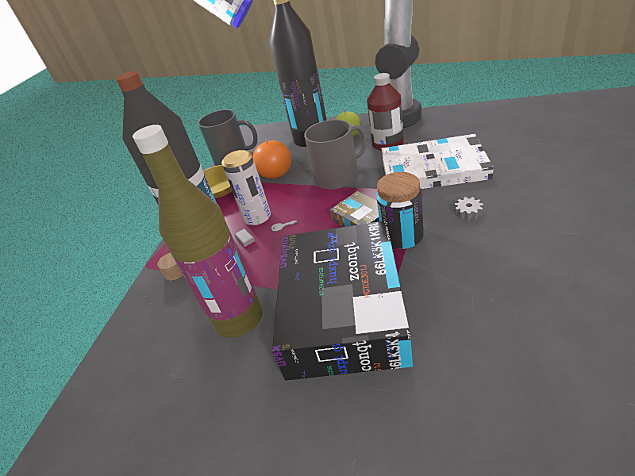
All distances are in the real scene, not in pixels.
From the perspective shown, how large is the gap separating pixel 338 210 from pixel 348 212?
0.064 feet

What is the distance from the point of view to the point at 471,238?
654mm

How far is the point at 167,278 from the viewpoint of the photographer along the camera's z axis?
71.1 centimetres

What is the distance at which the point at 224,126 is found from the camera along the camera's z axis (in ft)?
2.99

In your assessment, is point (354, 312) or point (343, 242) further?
point (343, 242)

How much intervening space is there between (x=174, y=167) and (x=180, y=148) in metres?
0.18

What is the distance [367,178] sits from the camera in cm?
83.5

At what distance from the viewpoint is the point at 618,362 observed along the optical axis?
1.528 feet

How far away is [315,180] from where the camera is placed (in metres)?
0.85

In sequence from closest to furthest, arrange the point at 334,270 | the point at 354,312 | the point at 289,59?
the point at 354,312 < the point at 334,270 < the point at 289,59

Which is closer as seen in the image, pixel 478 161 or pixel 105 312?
pixel 478 161

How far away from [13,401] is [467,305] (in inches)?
64.62

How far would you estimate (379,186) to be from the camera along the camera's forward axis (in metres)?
0.62

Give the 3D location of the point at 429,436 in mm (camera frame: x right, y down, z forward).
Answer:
(118, 210, 444)

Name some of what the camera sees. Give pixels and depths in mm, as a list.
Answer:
- box [340, 304]: 519 mm
- bottle [385, 113]: 847 mm
- gear [468, 209]: 685 mm
- mug [225, 134]: 920 mm

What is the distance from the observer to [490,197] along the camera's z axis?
720 mm

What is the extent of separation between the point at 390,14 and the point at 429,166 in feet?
1.04

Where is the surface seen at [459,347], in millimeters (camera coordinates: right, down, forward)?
(174, 135, 516)
